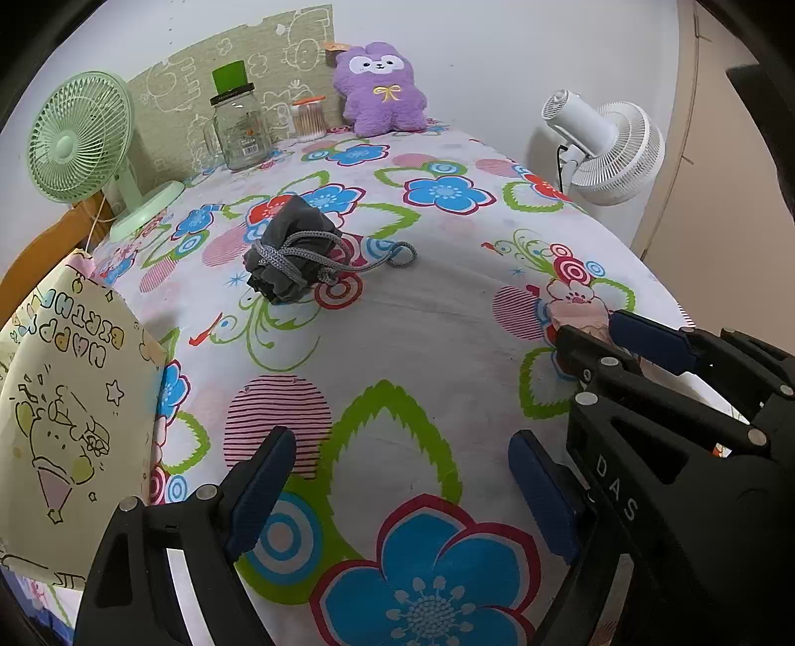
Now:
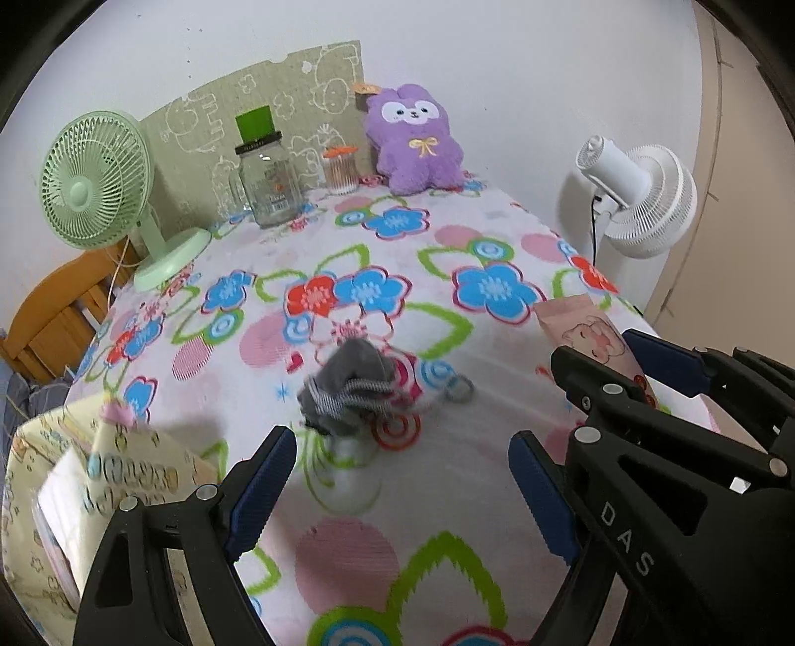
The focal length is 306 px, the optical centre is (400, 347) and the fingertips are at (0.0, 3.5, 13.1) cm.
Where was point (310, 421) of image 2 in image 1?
[254, 278]
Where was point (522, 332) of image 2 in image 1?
[470, 219]
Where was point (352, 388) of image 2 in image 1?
[294, 238]
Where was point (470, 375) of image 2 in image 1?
[413, 244]
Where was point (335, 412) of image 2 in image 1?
[277, 260]
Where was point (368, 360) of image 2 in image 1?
[310, 211]
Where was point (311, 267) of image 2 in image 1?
[275, 191]
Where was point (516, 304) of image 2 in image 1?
[465, 202]
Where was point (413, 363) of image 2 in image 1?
[359, 241]
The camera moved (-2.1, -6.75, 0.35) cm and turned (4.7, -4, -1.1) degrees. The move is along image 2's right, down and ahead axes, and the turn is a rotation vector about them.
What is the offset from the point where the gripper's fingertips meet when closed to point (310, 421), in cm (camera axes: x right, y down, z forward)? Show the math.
Match in image 1: (254, 278)
Lens distortion: too large to triangulate
Depth by eye: about 15.7 cm
Right of the camera: about -4.8 cm
Down from the camera: about 4.0 cm
From the fingertips = (right, down, depth) - fingertips = (-4.8, 4.0, 15.7) - (0.0, 3.5, 13.1) = (-4.8, 0.5, 2.6) cm
Between the fingers? no
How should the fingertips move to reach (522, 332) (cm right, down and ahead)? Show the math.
Match in image 1: (470, 219)
Lens distortion: too large to triangulate
Depth by eye: about 21.6 cm
Right of the camera: about 9.1 cm
Down from the camera: about -1.1 cm
From the fingertips = (right, down, depth) - fingertips = (9.1, -1.1, 21.6) - (0.0, 3.5, 13.1) = (9.1, -4.6, 8.5) cm
Between the fingers? no
